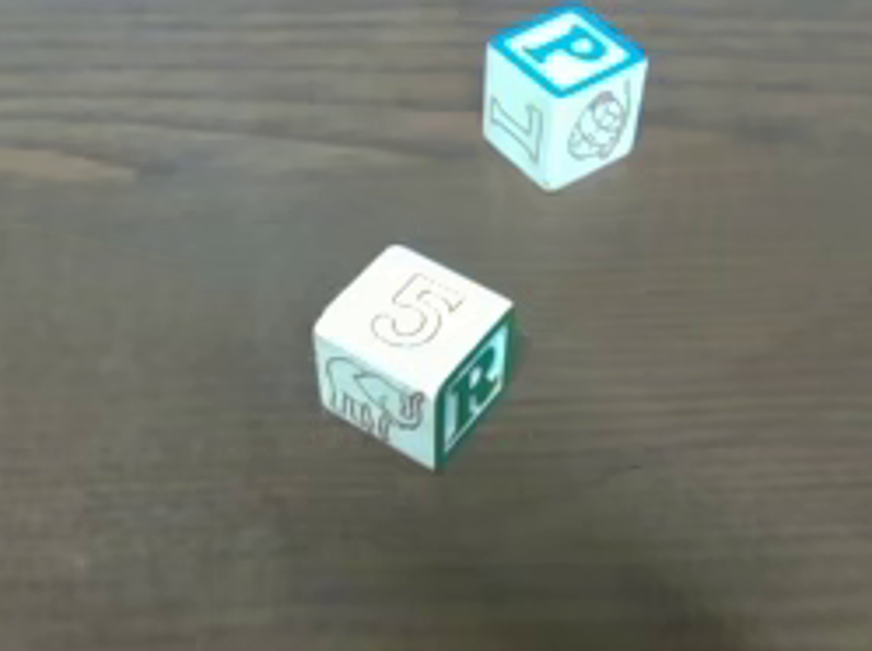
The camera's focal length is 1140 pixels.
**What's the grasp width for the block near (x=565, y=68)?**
3.9 cm

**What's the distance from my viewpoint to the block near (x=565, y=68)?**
27.9 cm

